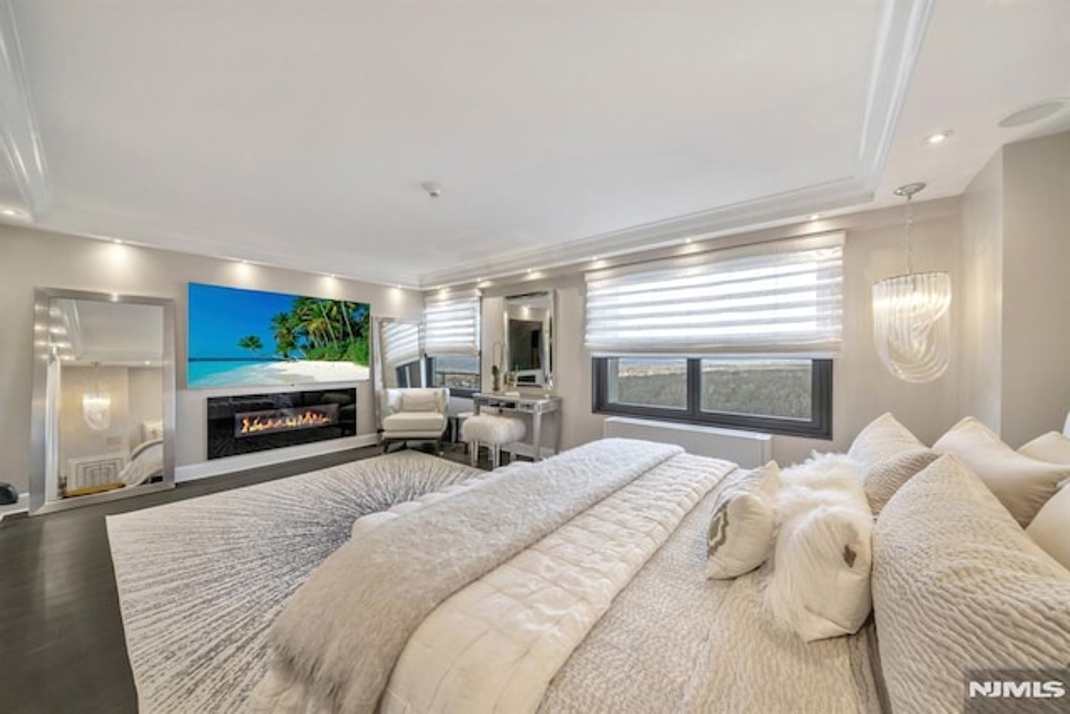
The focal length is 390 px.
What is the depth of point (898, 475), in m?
1.281
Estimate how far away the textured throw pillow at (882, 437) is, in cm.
172.9
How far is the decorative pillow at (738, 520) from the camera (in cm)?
123.8
